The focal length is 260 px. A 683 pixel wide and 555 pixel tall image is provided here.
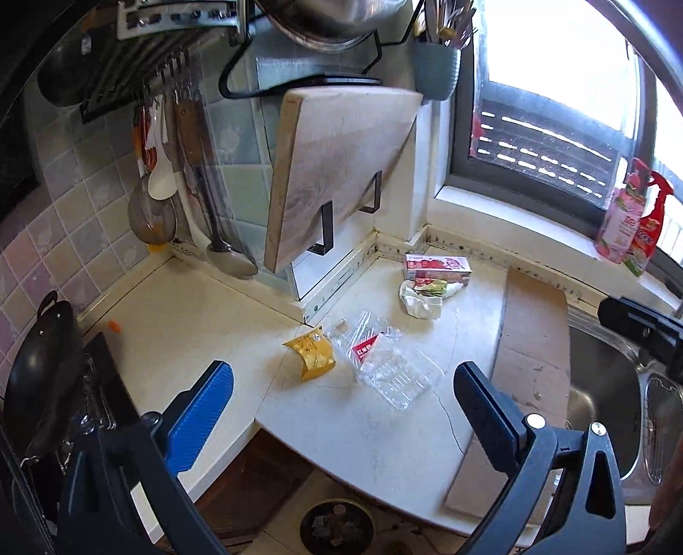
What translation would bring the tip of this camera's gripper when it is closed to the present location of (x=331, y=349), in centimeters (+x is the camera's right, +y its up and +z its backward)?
(-1.1, -5.5, -25.5)

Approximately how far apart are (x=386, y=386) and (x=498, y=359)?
193 millimetres

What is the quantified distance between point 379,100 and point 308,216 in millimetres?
166

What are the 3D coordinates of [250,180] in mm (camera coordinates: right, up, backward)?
(-121, 148, -323)

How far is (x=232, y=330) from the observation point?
0.458 meters

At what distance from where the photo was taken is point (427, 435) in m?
0.301

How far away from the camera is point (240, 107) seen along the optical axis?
249 millimetres

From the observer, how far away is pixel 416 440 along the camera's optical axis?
29.8cm

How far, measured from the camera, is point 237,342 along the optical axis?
43.8 cm

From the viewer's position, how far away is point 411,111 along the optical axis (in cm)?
33.9

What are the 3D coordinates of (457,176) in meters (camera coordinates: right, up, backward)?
(0.315, 0.302, -0.606)

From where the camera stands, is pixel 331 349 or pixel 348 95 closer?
pixel 348 95

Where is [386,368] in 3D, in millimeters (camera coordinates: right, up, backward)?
(71, -120, -387)

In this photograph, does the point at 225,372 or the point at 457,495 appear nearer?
the point at 225,372

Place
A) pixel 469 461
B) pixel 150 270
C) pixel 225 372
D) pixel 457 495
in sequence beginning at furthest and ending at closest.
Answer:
pixel 150 270 > pixel 469 461 > pixel 457 495 > pixel 225 372

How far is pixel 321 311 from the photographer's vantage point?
0.481m

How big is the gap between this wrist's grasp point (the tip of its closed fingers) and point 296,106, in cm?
18.1

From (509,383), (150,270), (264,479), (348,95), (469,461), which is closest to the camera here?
(348,95)

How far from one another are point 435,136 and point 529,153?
287mm

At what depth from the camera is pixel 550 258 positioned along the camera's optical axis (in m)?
0.463

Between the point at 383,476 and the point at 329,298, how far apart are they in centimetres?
32.8

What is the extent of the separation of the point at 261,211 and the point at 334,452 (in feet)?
1.128

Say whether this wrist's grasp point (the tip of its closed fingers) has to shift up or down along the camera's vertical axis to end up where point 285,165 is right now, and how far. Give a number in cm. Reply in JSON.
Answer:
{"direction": "up", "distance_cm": 14.3}

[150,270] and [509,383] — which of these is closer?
[509,383]

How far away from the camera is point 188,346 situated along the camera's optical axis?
43.6 centimetres

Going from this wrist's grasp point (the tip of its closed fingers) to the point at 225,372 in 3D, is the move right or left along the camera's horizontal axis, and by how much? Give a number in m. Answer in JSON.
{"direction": "left", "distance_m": 0.049}

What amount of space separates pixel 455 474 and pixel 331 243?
0.362m
